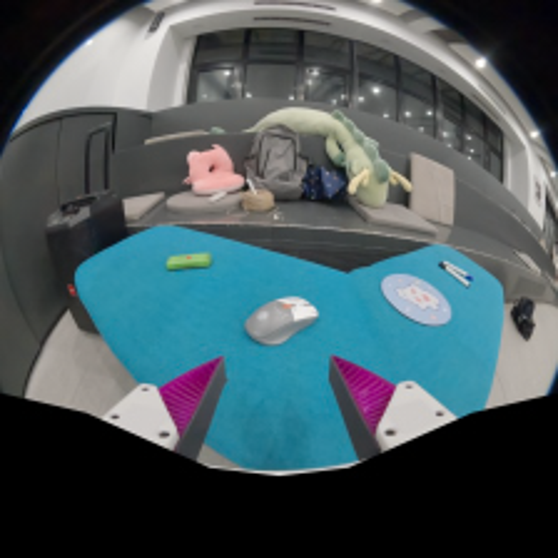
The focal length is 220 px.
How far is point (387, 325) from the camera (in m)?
0.366
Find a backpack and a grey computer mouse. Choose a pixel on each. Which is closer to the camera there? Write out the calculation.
Backpack: at (275, 163), depth ≈ 103.9 cm
Grey computer mouse: at (275, 322), depth ≈ 32.2 cm
Comparison: 32.2 < 103.9
Closer to the camera: grey computer mouse
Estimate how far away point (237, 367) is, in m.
0.283
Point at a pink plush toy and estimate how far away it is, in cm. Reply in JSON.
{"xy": [212, 170], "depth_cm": 111.9}
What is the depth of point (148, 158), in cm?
108.0
